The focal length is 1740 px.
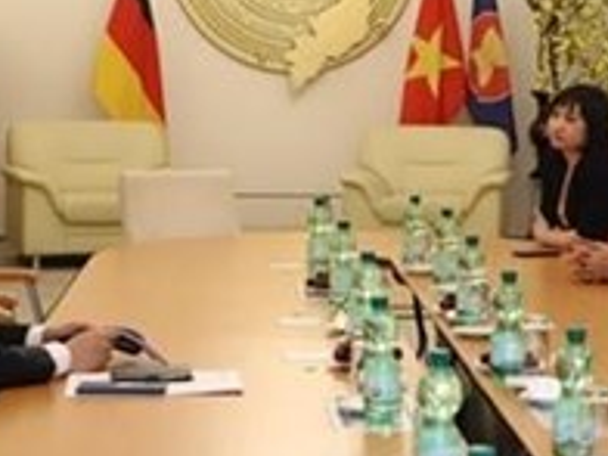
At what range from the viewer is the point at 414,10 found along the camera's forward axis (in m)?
11.1

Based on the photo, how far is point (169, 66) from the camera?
1099 cm

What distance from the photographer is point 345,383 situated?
3.61 m

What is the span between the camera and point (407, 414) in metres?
3.19

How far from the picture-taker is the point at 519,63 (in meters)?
11.2

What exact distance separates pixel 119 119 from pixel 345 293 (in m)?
6.21

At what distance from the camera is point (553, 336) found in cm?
420

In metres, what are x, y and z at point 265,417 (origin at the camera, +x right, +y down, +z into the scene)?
(-0.07, 0.35, 3.28)

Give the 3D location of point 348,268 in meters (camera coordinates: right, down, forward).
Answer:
(0.12, 0.11, 4.82)

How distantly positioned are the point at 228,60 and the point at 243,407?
7793 millimetres

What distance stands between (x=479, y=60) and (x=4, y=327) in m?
6.82

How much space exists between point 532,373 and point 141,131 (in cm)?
715

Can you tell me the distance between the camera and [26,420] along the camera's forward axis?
10.8 ft

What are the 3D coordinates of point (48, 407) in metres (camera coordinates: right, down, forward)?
(-0.48, 0.34, 3.41)

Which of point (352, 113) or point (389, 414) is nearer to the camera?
point (389, 414)

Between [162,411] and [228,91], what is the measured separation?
778 cm

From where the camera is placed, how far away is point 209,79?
11.0 meters

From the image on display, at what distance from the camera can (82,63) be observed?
36.0ft

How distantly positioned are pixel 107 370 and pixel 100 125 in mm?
6853

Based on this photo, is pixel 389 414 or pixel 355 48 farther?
pixel 355 48

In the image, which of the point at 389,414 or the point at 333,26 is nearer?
the point at 389,414
